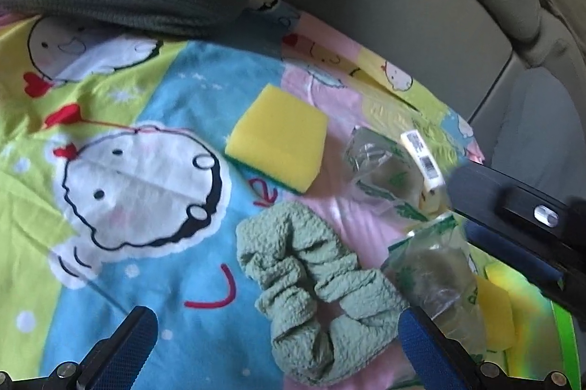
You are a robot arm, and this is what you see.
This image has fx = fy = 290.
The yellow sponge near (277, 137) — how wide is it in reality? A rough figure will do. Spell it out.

seven centimetres

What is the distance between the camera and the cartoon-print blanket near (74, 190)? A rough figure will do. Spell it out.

fourteen centimetres

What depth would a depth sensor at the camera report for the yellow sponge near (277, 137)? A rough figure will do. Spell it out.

twenty centimetres

